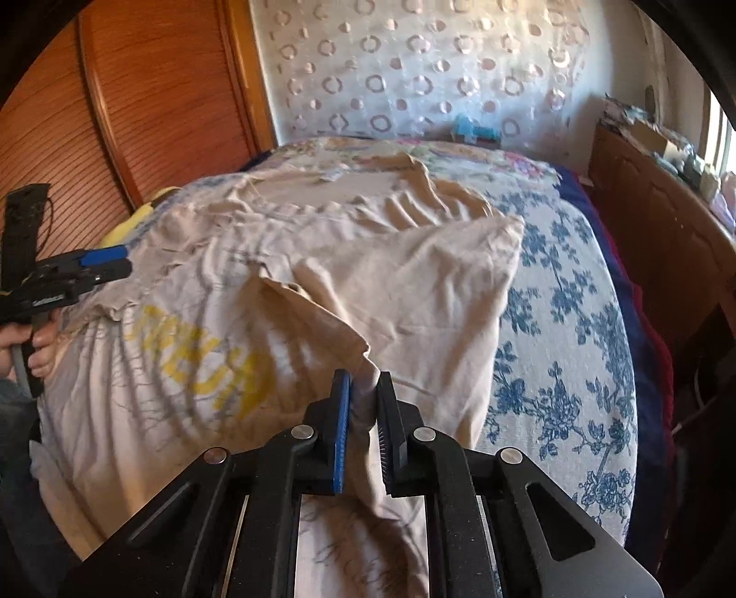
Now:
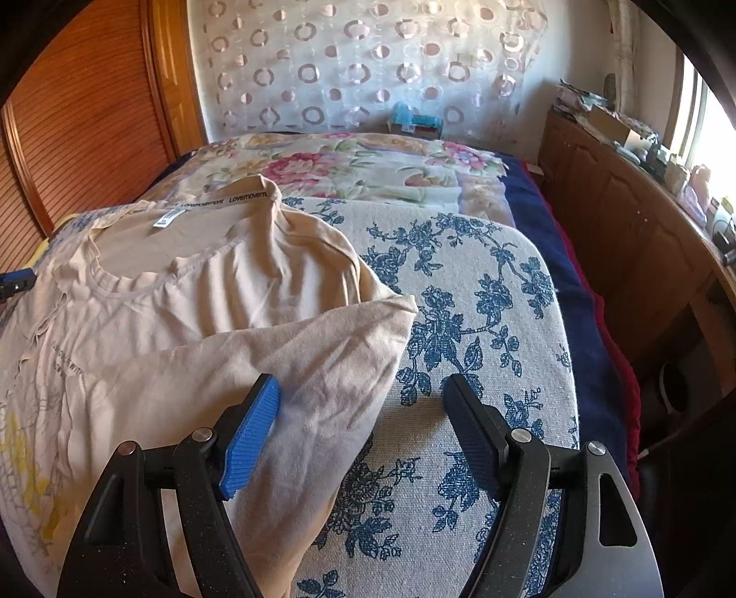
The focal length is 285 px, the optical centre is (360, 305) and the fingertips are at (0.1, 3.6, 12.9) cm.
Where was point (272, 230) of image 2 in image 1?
[429, 186]
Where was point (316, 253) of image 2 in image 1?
[461, 199]
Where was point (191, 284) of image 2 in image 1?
[378, 209]
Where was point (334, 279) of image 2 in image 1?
[478, 210]
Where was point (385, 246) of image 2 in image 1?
[495, 202]
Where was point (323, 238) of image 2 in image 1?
[466, 191]
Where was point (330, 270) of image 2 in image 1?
[473, 207]
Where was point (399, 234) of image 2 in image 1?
[501, 197]
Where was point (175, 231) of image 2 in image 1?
[342, 183]
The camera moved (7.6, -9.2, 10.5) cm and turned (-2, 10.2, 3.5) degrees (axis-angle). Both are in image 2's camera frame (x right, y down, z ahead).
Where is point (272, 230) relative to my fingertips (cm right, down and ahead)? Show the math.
Match in image 1: (429, 186)
Lens distortion: too large to triangulate
Depth by eye ~ 18.3 cm
Right of the camera ~ -6.0 cm
Down from the camera ~ -5.1 cm
From the fingertips = (right, down, depth) - fingertips = (-6.0, -5.1, 18.3) - (0.1, 3.6, 12.9) = (-6.1, -8.7, 5.4) cm
Would closing now pinch that exact spot? no
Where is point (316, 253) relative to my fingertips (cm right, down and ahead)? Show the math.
Match in image 1: (461, 199)
Lens distortion: too large to triangulate
Depth by eye ~ 16.8 cm
Right of the camera = (x - centre x) * depth / focal length = (316 - 360) * 16.8 / 285 = -2.6 cm
Down from the camera = (y - centre y) * depth / focal length = (253 - 305) * 16.8 / 285 = -3.1 cm
From the fingertips = (right, down, depth) - fingertips = (-2.6, -3.1, 16.8) - (0.1, 3.6, 12.9) = (-2.7, -6.7, 3.9) cm
Would closing now pinch that exact spot? no
